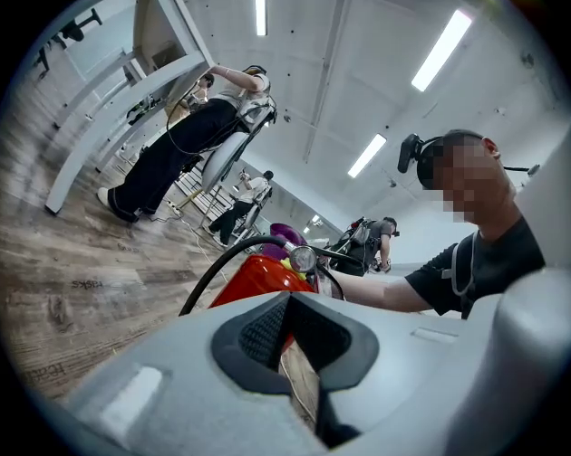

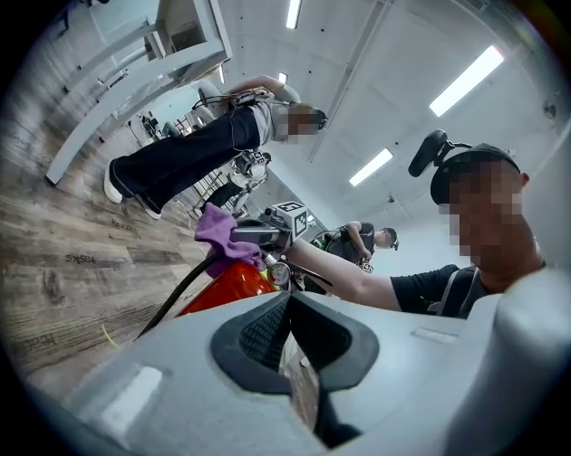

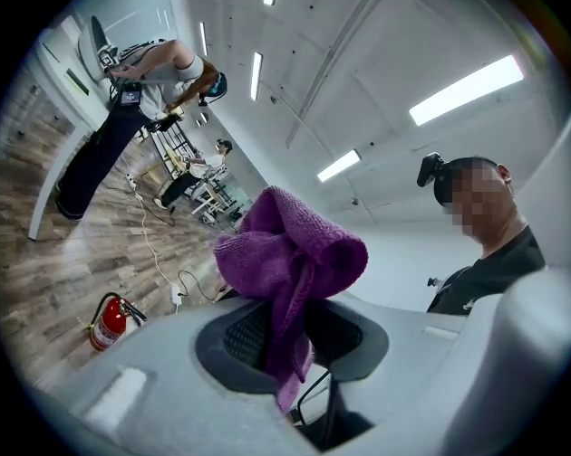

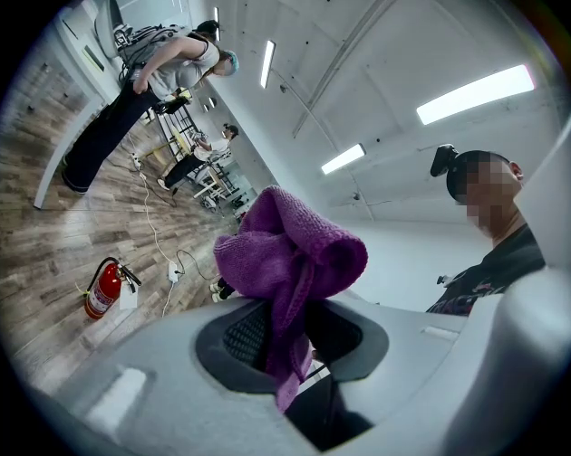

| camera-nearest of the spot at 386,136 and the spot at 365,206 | spot at 386,136 |
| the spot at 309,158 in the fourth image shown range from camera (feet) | 12.0 |
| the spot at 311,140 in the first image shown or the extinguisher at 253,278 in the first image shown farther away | spot at 311,140 in the first image shown |
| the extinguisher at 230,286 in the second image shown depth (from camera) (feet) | 0.6 |
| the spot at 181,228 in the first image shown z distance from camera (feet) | 4.0 |
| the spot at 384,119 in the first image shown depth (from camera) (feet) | 5.7 |
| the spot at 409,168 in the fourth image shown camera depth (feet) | 5.1 |
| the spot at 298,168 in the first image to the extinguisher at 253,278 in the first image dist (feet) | 15.1 |
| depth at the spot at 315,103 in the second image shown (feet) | 8.3 |
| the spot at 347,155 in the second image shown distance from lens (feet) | 9.5 |
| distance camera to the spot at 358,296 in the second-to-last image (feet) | 5.0 |
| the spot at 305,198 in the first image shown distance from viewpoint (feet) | 12.8 |
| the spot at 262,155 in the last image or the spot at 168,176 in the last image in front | spot at 168,176 in the last image |
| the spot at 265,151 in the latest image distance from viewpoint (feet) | 11.8 |
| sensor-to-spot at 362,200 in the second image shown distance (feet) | 11.1 |
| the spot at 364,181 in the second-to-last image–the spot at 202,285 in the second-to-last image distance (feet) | 10.7 |
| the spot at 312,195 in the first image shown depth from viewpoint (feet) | 13.1 |
